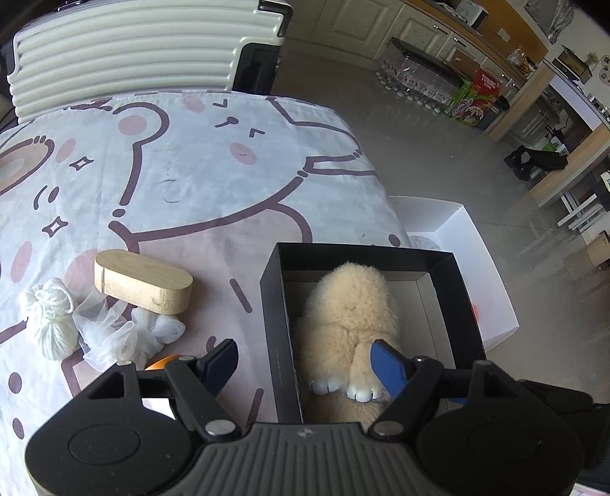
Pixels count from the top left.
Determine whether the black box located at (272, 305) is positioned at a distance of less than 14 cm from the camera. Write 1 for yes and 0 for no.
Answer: 0
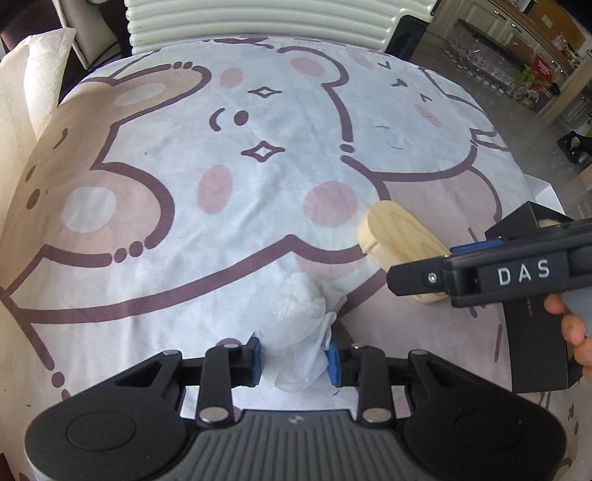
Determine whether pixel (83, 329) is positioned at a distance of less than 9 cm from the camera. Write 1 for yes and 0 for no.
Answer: 0
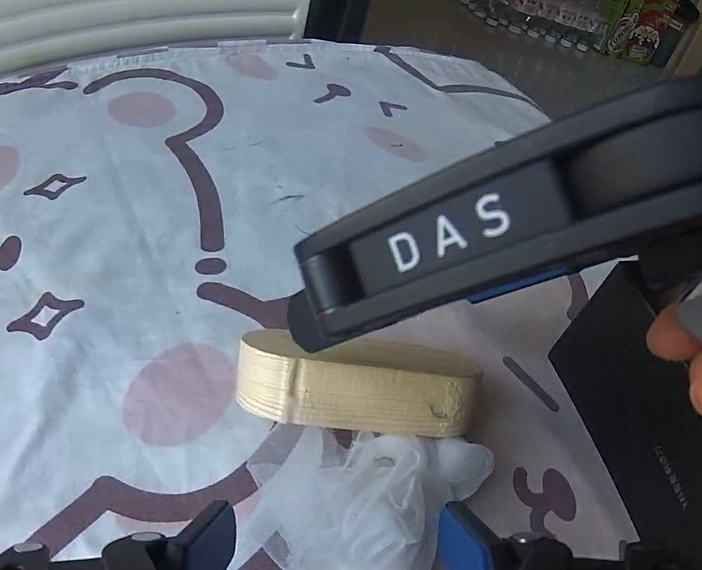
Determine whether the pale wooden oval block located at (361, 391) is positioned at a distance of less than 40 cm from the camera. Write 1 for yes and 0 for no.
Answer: 1
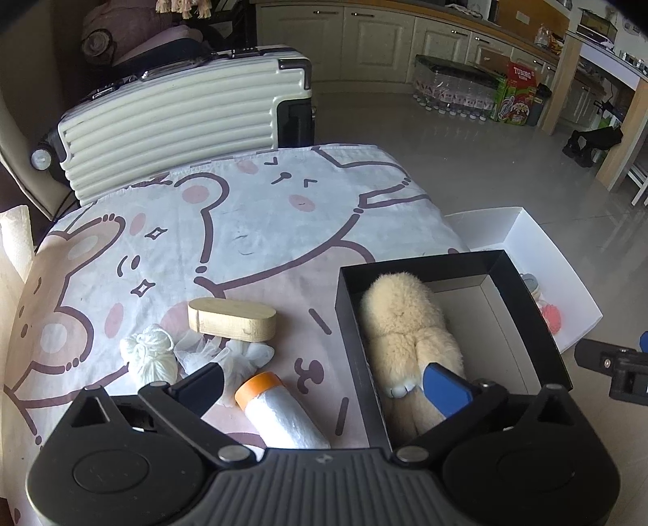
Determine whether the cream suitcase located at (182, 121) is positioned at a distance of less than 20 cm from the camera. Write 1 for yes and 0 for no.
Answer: 0
